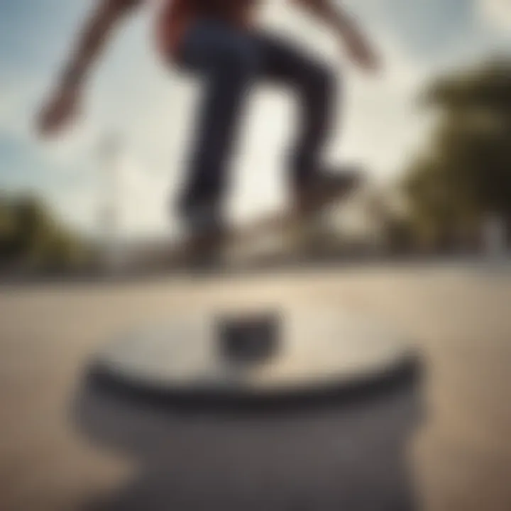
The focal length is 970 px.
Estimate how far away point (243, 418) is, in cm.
267.3
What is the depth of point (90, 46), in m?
3.384
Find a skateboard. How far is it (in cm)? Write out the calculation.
Location: (265, 229)
Endpoints: (169, 262), (361, 184)
Size in pixels = √((361 − 169)² + (262 − 184)²) = 207 px
Real size ≈ 73.3 cm
Depth = focal length × real size / size in pixels = 970 × 73.3 / 207 = 343.5 cm
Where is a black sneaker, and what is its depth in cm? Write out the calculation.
Location: (325, 189)
Endpoints: (293, 204), (362, 174)
Size in pixels = √((362 − 293)² + (204 − 174)²) = 75 px
Real size ≈ 25.5 cm
Depth = focal length × real size / size in pixels = 970 × 25.5 / 75 = 329.8 cm
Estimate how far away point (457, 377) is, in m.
2.987
